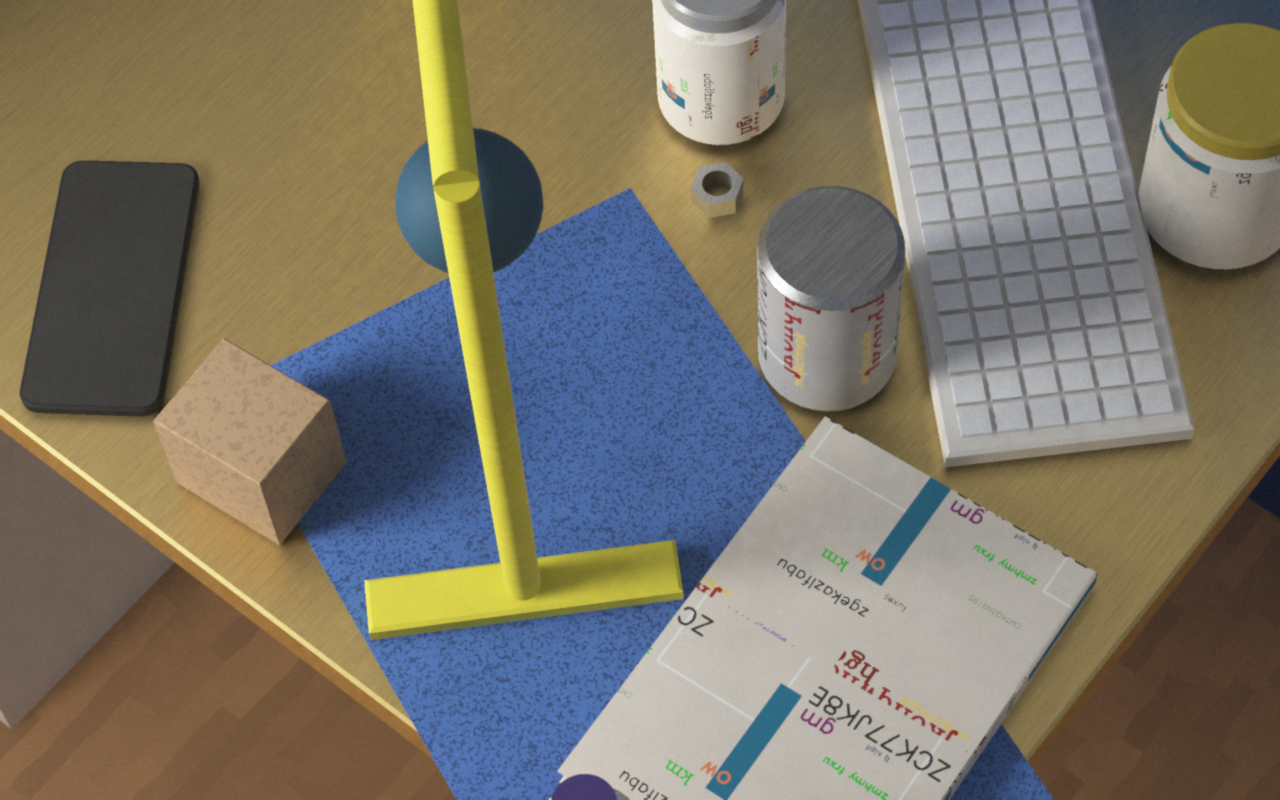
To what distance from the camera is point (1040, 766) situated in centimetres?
216.7

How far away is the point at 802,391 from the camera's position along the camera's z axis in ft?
4.874

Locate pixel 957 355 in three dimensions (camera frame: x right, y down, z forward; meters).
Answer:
(0.167, -0.023, 1.497)

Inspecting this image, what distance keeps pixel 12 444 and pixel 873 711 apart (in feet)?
2.659

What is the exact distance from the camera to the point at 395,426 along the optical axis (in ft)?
4.945

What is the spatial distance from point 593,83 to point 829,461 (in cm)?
28.5

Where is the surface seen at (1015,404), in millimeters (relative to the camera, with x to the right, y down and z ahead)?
(196, 2, 1481)

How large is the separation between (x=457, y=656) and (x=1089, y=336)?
1.223 ft

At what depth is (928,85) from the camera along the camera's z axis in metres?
1.587

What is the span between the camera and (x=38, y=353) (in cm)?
153.0

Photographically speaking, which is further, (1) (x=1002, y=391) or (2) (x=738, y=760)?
(1) (x=1002, y=391)

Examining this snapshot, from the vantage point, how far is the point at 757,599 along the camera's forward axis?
4.698 ft

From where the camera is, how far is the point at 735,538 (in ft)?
4.756

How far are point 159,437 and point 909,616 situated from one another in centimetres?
39.2

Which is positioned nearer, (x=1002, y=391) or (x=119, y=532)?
(x=1002, y=391)

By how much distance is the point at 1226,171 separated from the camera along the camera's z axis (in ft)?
4.767

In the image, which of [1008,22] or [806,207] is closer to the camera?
[806,207]
